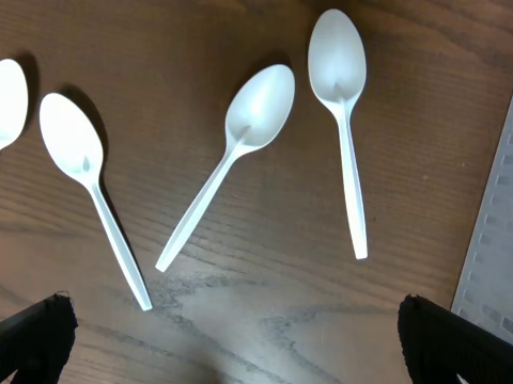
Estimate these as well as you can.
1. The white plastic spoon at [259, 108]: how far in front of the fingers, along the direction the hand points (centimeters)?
About 16.1cm
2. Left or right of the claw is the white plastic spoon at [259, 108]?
Right
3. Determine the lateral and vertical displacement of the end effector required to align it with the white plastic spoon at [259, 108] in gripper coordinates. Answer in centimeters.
1.8cm right / 2.1cm up
